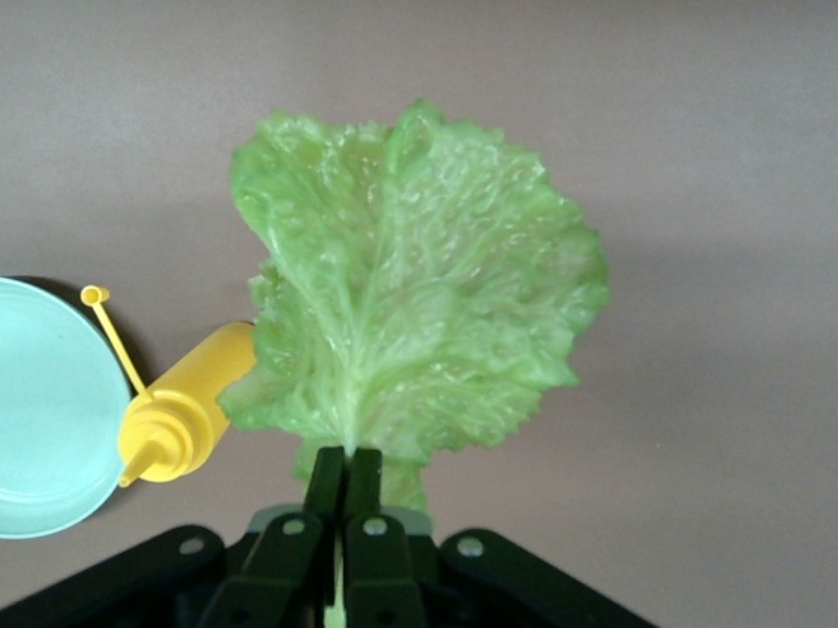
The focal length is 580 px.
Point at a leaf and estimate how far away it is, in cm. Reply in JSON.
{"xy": [408, 294], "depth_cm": 15.9}
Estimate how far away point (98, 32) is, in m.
0.392
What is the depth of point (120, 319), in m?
0.424
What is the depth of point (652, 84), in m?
0.386
